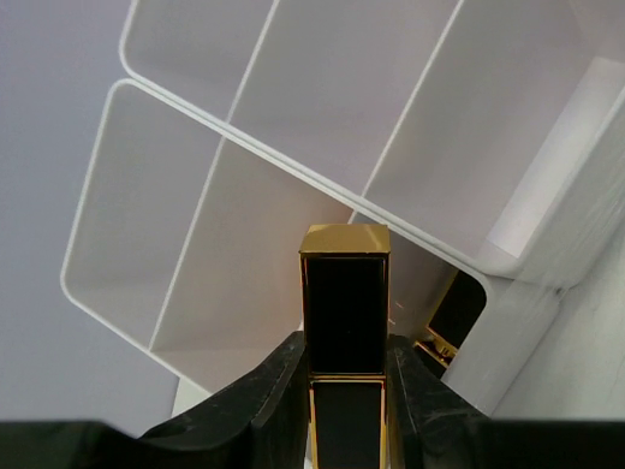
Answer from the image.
**Question:** Operator question: is the white compartment box at column 500, row 129 to the gripper's left in this view? Yes or no?
**Answer:** No

**Question:** Along the direction of approach, how far does the white compartment box at column 500, row 129 lie ahead of the tips?
**Answer:** 7.9 centimetres

